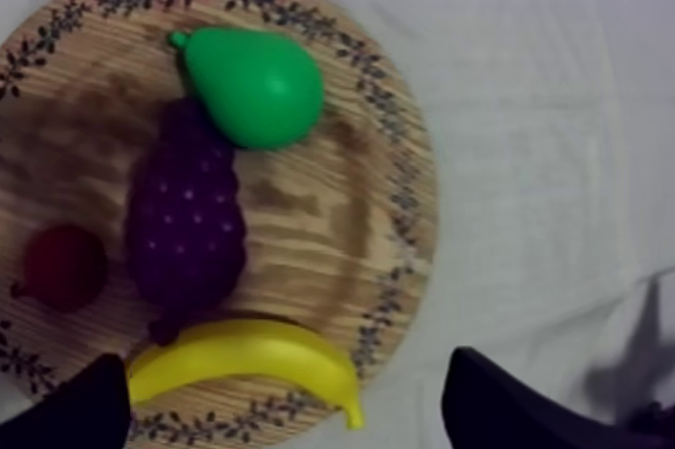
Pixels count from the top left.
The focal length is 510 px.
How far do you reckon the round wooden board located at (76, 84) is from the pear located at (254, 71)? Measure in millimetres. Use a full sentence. The vector from the round wooden board located at (76, 84) to the pear located at (254, 71) has a length of 118 mm.
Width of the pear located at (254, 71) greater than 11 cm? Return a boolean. False
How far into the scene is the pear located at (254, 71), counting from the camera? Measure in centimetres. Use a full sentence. The pear located at (254, 71) sits 25.2 cm from the camera.
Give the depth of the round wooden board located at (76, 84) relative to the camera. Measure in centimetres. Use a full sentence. From where the picture was taken, the round wooden board located at (76, 84) is about 28.7 cm away.
